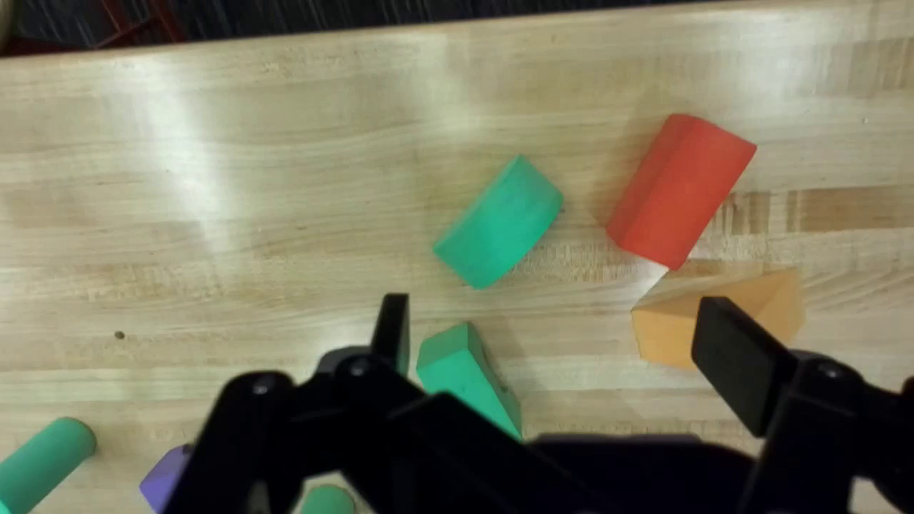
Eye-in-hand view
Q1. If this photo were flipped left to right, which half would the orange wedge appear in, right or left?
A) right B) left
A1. B

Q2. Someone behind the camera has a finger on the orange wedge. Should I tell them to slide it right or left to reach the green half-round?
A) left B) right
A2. A

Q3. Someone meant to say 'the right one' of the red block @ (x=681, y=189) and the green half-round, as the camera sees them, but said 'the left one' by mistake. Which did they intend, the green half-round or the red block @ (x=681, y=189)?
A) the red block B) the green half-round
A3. A

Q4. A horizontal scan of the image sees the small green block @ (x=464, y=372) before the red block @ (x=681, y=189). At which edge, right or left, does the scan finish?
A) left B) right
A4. B

